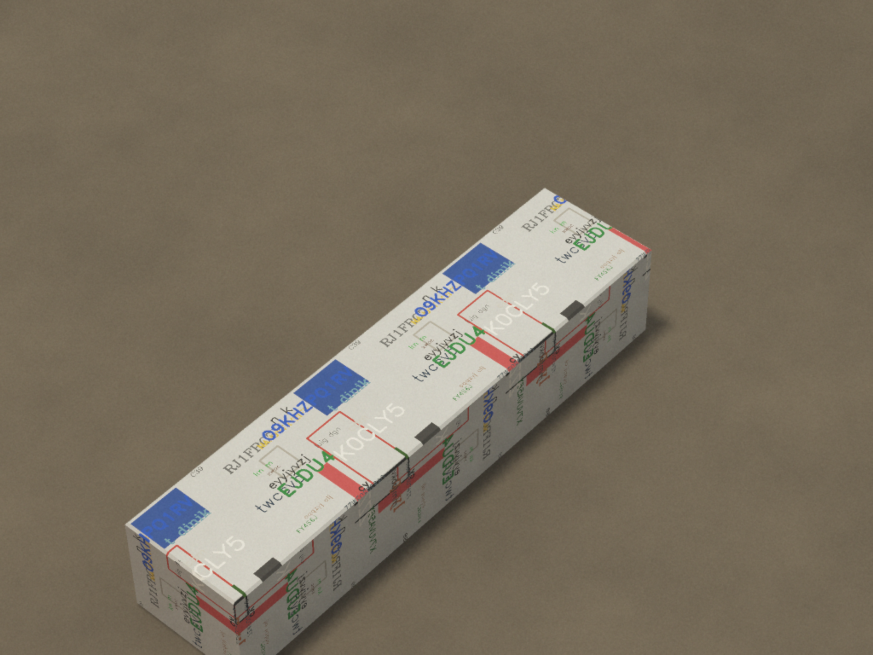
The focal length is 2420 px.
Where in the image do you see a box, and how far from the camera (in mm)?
[388,431], 711 mm

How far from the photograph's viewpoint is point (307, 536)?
0.684 meters

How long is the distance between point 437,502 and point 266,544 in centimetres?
7.2

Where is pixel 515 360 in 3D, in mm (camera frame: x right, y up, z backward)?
(24, -10, -731)

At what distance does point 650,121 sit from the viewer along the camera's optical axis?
2.833ft

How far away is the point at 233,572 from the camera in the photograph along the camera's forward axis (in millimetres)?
675

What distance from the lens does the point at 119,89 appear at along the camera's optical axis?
2.879ft

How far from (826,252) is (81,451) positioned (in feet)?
0.847

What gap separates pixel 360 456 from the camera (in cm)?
70.4

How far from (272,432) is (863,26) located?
1.031 feet

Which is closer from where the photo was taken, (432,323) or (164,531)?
(164,531)

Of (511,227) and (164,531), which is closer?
(164,531)

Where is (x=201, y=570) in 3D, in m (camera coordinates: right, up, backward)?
(-0.066, -0.068, -0.675)

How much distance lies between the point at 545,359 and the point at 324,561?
99 millimetres

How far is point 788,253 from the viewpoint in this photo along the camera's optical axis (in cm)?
81.6

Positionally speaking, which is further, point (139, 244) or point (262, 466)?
point (139, 244)

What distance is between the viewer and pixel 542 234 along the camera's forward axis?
2.521 feet

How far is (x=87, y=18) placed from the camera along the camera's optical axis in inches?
35.68
